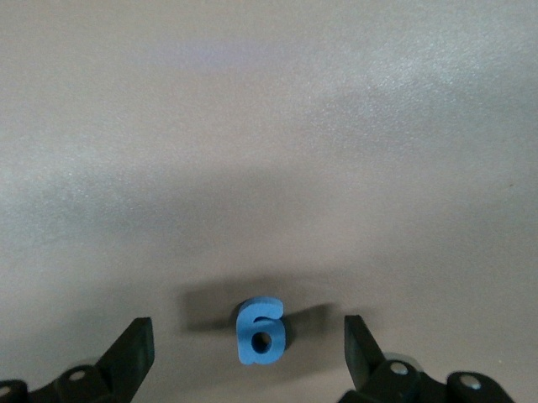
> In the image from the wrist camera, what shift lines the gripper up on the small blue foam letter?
Right by 6 mm / down by 2 mm.
